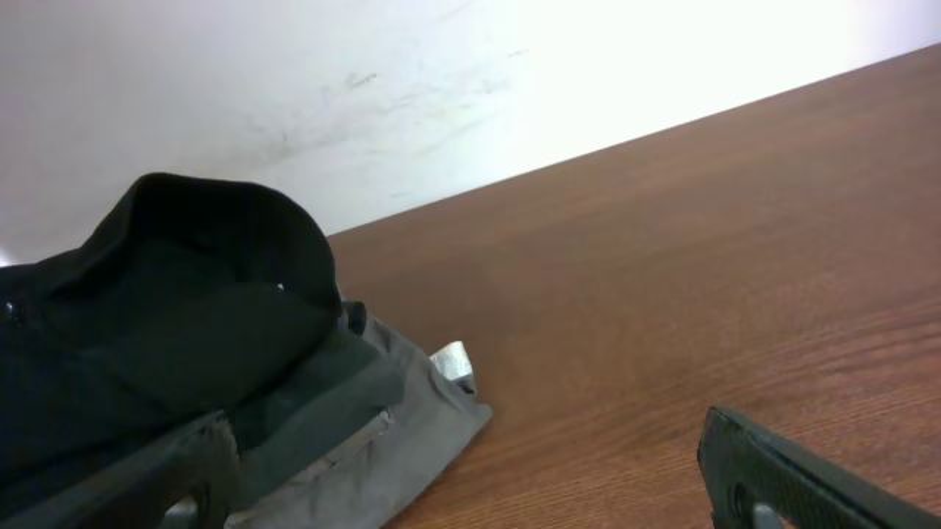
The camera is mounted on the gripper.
Query: from the fingertips, is the fabric located at x=165, y=322 under 10 centimetres away
Reply YES or NO.
Result: NO
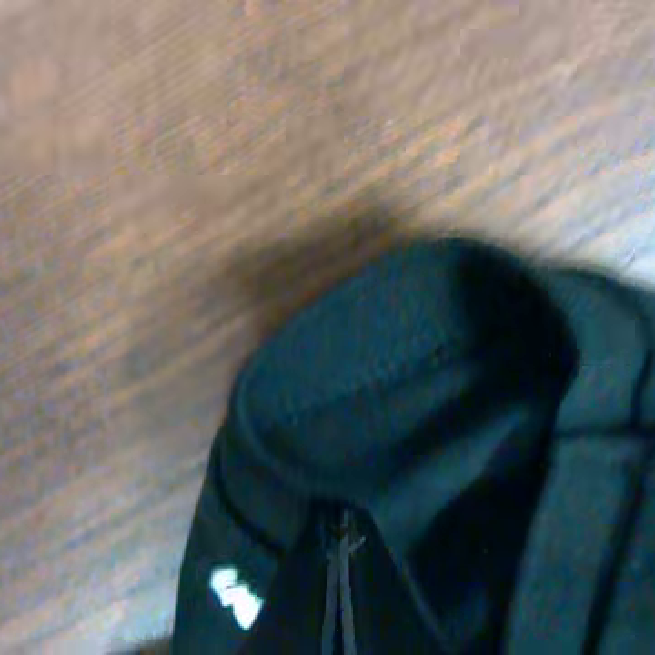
Query: from the fingertips, is the black fabric located at x=628, y=475 under 2 centimetres away
Reply YES or NO.
Result: NO
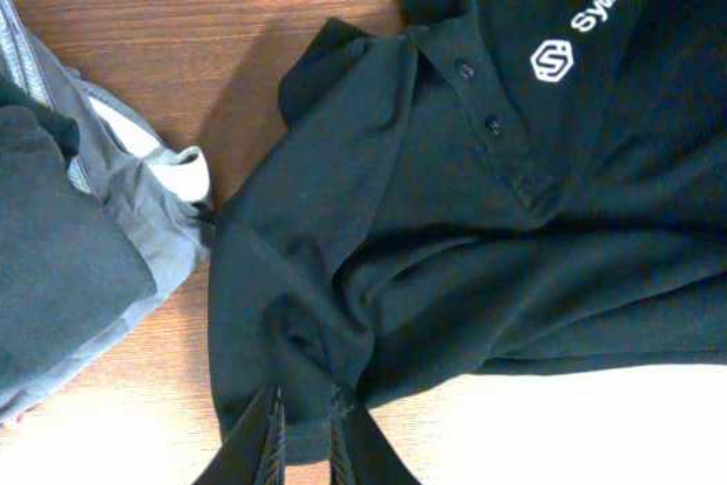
Query: from the fingertips, is the black fabric located at x=484, y=221 under 10 centimetres away
Reply YES or NO.
Result: NO
